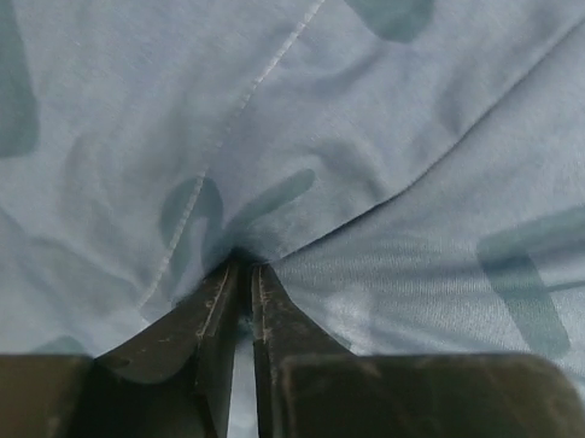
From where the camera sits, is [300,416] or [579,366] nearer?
[300,416]

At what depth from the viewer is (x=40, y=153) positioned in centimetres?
13.9

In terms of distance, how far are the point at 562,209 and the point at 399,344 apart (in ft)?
0.185

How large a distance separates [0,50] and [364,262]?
4.75 inches

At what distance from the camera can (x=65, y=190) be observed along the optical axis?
0.141m

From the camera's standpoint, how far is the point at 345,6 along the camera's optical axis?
114mm

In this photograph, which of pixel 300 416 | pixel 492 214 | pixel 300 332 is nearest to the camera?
pixel 300 416

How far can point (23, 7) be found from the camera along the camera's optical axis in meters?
0.124

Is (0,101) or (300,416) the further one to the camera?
(0,101)

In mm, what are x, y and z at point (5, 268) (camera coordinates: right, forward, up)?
(-102, 161, -17)

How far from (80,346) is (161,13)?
0.120 meters

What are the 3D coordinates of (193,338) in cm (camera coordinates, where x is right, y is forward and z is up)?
(-1.8, 8.7, -2.2)

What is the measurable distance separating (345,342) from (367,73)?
0.254 ft

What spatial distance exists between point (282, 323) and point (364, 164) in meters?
0.049

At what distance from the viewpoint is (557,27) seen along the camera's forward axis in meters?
0.108

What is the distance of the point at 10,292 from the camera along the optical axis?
16.5cm

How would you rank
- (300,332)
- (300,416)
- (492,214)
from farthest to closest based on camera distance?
(492,214)
(300,332)
(300,416)

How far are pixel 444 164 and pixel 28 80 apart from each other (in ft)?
0.388

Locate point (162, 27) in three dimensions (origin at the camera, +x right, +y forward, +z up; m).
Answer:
(-0.034, 0.121, 0.050)

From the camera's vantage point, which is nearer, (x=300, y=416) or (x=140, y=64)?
(x=300, y=416)

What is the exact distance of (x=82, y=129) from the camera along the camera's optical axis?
5.24 inches

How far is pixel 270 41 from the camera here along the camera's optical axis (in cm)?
11.8

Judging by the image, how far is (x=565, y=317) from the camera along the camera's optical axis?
5.29 inches
